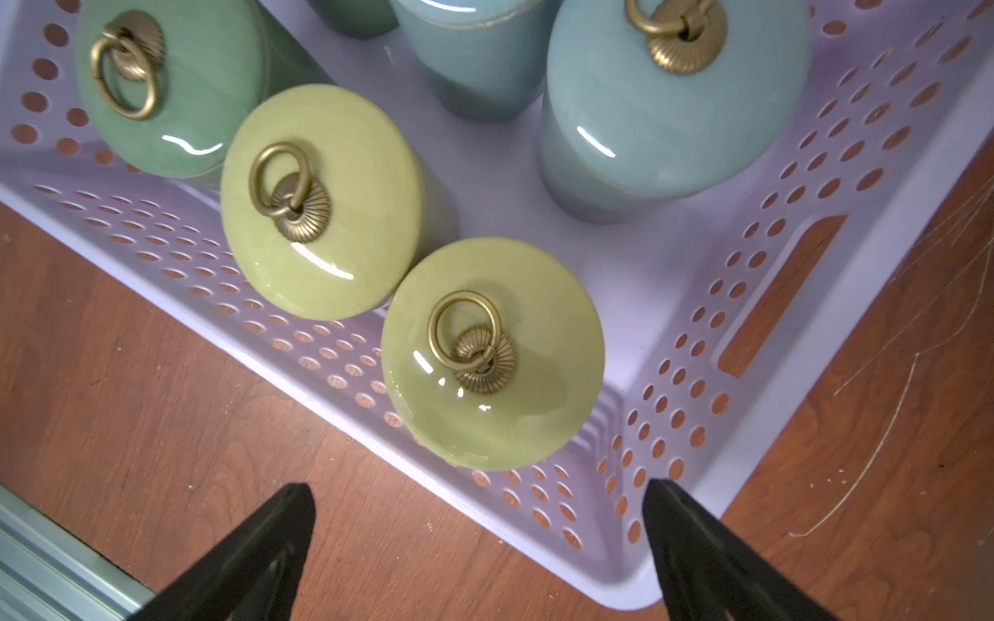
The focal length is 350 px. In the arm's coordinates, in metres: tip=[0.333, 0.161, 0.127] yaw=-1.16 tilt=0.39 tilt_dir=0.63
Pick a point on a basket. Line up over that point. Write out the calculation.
Basket: pixel (871, 153)
Where the gripper would land: (489, 456)
Offset right in the picture: about 0.139 m
Offset up in the picture: about 0.102 m
Picture right, in the arm's axes = (cos(yaw), sin(yaw)) = (cos(-1.16), sin(-1.16)) = (0.399, -0.917)
Picture up, in the arm's axes = (-sin(yaw), cos(yaw)) = (0.917, 0.399)
Move = offset right * picture right + offset up * picture up = 0.139 * (0.399, -0.917) + 0.102 * (0.917, 0.399) = (0.149, -0.087) m
Target = tip + move = (0.333, 0.161) + (0.149, -0.087) = (0.482, 0.074) m
Distance to move = sqrt(0.149^2 + (-0.087)^2) = 0.173 m
Lined up already (within 0.02 m)? 0.173 >= 0.02, so no
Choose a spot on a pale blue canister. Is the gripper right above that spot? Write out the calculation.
Pale blue canister: pixel (668, 108)
Where the gripper would land: (489, 456)
Offset right in the picture: about 0.054 m
Offset up in the picture: about 0.105 m
Picture right, in the arm's axes = (cos(yaw), sin(yaw)) = (cos(-1.16), sin(-1.16)) = (0.399, -0.917)
Picture up, in the arm's axes = (-sin(yaw), cos(yaw)) = (0.917, 0.399)
Move = offset right * picture right + offset up * picture up = 0.054 * (0.399, -0.917) + 0.105 * (0.917, 0.399) = (0.118, -0.008) m
Target = tip + move = (0.333, 0.161) + (0.118, -0.008) = (0.451, 0.153) m
Distance to move = sqrt(0.118^2 + (-0.008)^2) = 0.118 m
Lined up (within 0.02 m)? 0.118 >= 0.02, so no
